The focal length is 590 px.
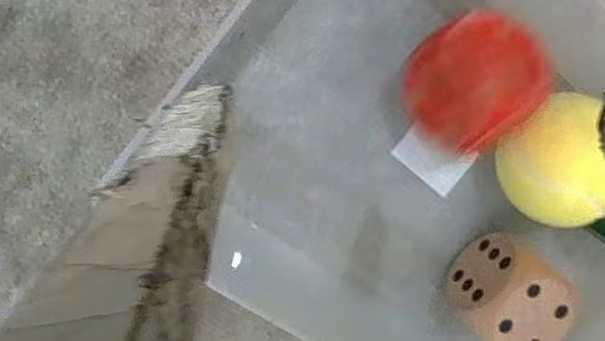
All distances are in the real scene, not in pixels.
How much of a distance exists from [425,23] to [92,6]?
0.158m

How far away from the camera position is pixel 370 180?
12.32 inches

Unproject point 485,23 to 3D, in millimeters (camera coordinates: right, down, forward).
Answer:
(82, -65, 254)

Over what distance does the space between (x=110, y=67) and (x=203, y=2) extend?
0.169 ft

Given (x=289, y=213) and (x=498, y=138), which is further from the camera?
(x=289, y=213)

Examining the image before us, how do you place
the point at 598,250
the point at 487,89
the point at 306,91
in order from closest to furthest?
1. the point at 487,89
2. the point at 306,91
3. the point at 598,250

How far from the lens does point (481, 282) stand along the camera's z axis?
0.983ft

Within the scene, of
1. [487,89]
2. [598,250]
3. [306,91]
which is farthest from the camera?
[598,250]

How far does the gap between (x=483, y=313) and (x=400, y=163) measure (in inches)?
3.44

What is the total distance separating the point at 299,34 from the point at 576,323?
9.88 inches

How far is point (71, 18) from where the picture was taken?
0.269 m

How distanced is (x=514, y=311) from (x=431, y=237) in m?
0.061

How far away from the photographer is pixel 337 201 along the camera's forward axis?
31.2 cm

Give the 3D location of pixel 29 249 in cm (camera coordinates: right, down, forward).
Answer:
(-12.4, 3.6, 28.9)

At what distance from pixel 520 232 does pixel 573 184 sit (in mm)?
68

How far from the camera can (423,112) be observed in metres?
0.264

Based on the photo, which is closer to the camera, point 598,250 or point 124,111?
point 124,111

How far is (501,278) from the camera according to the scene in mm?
291

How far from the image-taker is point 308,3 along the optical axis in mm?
286

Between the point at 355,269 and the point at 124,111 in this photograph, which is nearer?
the point at 124,111

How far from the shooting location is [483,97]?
25.5 cm

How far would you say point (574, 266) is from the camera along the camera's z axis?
349 millimetres

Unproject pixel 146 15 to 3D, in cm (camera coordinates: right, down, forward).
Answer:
(-6.9, -7.0, 27.4)
